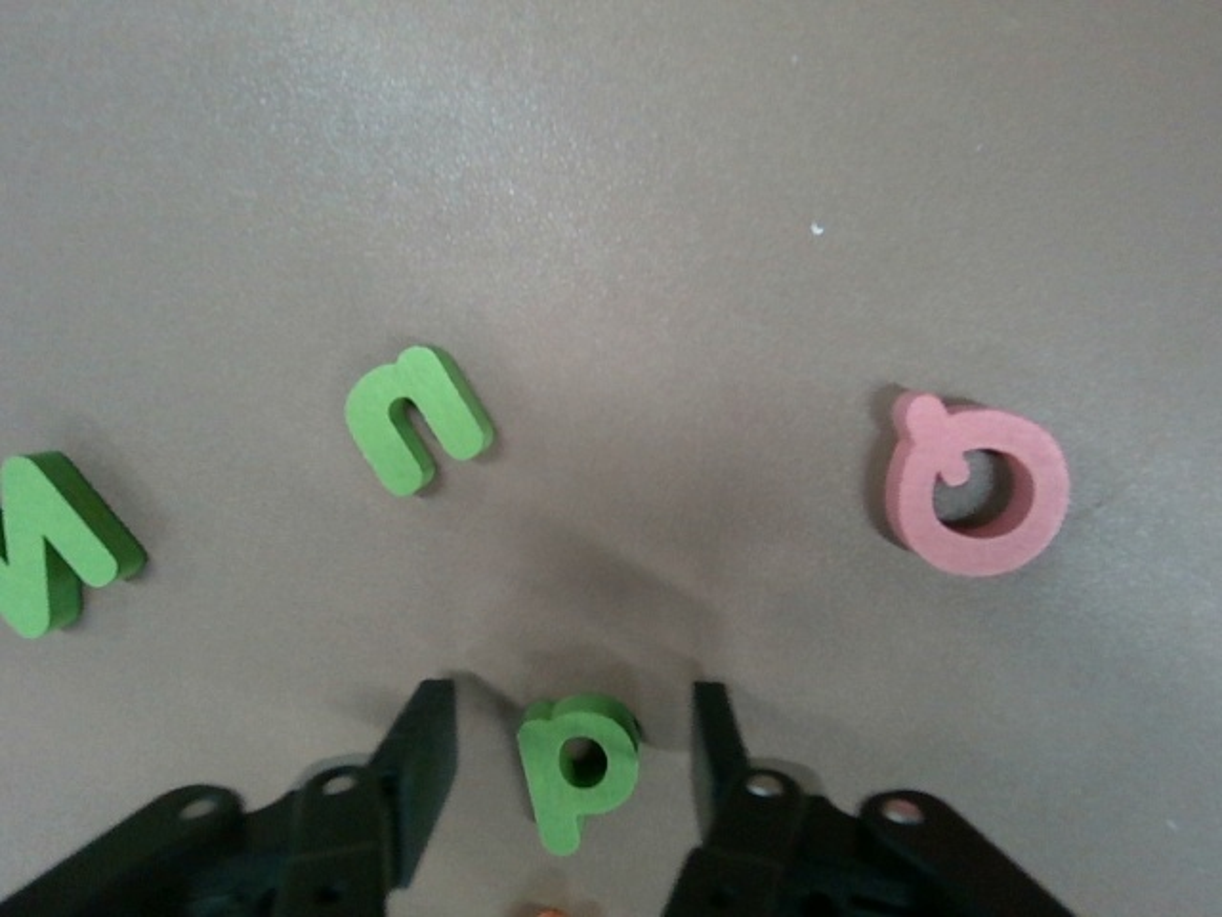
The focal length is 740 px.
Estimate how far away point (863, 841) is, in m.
0.106
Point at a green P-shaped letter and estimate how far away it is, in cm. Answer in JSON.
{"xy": [579, 744], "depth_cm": 16.2}
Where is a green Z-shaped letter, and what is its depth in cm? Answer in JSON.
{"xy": [62, 535], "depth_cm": 15.3}
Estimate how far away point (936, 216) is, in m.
0.140
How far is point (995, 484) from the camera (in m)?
0.148
